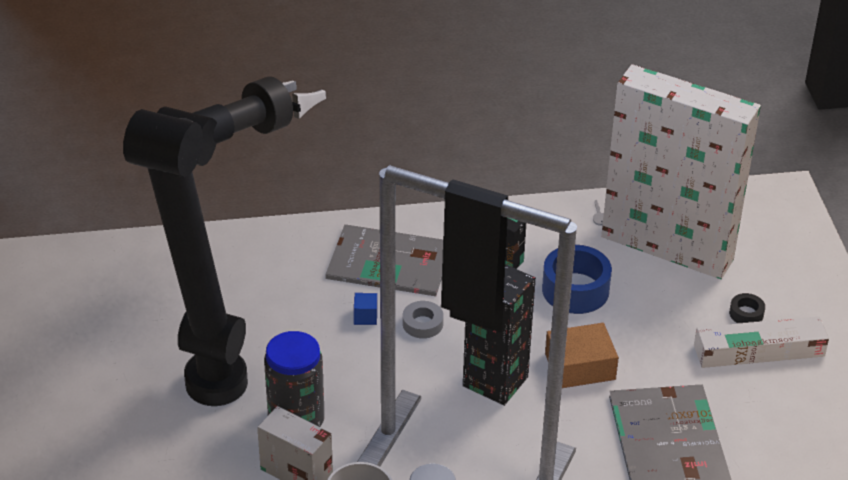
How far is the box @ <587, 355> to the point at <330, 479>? 1.4 feet.
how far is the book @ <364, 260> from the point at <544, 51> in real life 5.2 feet.
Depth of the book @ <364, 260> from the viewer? 9.0 feet.
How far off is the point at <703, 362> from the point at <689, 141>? 1.1 feet.
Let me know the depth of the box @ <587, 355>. 8.3 feet.
